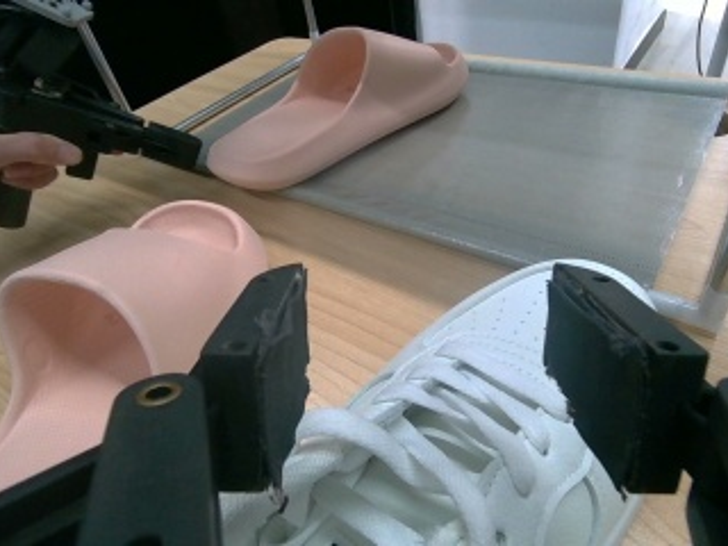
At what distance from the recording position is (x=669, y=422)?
0.07 m

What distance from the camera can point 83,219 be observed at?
1.363ft

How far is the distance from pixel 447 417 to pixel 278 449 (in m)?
0.08

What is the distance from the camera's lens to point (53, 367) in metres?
0.27

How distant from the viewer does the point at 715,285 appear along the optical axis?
0.709 feet

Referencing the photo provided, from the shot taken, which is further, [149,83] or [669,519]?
[149,83]

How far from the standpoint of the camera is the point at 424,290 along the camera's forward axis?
28.7 cm

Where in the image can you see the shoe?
(451,453)

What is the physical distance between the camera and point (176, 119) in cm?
53.3

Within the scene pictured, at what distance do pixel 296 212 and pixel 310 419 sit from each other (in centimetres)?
26.2

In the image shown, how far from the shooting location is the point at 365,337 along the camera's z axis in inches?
10.63

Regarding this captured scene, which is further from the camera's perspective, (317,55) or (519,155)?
(317,55)

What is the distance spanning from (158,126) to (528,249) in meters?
0.28

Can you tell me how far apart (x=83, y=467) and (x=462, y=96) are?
452mm

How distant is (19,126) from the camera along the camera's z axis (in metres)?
0.32

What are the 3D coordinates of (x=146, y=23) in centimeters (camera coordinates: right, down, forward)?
(-50.9, -58.6, 117.7)

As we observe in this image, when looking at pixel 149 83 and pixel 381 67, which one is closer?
pixel 381 67

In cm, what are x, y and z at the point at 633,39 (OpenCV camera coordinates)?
(93.4, -80.8, 165.9)
